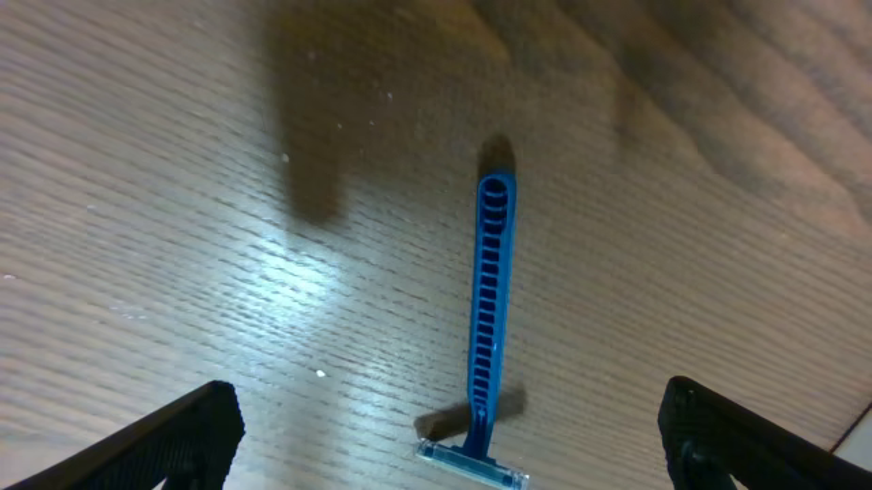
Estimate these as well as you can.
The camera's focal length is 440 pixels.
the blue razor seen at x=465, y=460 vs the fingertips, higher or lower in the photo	lower
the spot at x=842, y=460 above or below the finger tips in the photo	below
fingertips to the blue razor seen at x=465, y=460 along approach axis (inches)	1.7
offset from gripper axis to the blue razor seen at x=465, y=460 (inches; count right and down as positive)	(0.3, 2.9)
